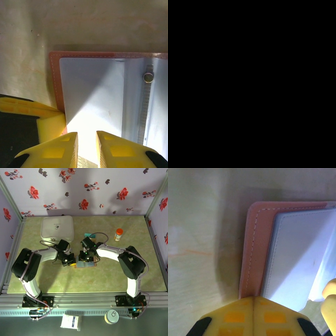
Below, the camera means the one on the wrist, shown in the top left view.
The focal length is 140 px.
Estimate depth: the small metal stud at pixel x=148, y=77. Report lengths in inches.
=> 3.4
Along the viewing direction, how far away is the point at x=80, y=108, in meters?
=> 0.118
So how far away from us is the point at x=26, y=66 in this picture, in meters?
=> 0.148
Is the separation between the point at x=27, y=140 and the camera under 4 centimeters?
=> No.
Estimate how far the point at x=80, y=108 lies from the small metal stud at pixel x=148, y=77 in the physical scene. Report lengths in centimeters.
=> 6.0
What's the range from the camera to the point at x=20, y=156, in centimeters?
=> 6.2
